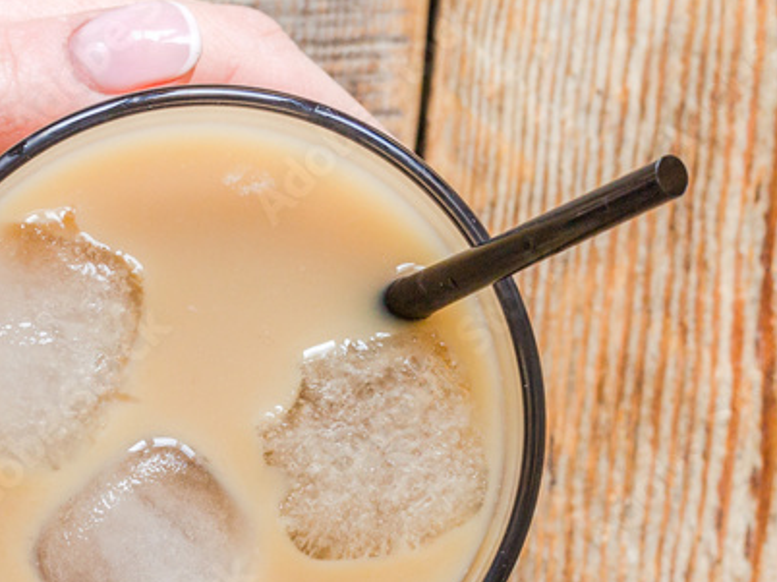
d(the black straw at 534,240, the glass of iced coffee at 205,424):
5.5 centimeters.
